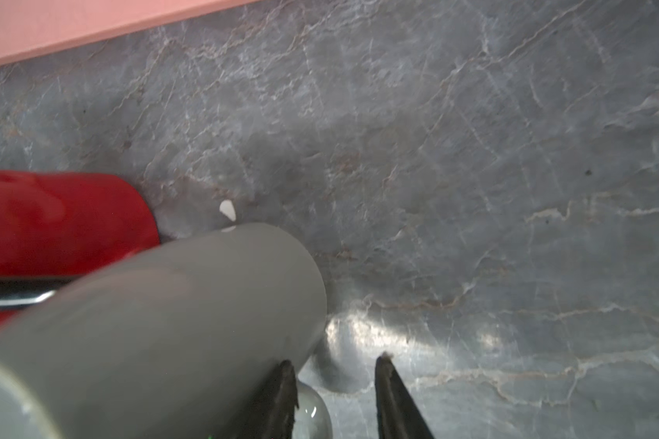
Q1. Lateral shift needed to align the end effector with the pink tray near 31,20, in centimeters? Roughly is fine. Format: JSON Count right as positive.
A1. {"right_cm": -20}

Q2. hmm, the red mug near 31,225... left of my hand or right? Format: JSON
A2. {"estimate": "left"}

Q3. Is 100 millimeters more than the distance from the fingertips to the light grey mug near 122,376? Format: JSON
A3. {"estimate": true}

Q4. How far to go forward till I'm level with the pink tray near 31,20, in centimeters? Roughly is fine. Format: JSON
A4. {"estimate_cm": 15}

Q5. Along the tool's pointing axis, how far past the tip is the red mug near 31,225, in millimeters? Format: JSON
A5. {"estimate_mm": 39}

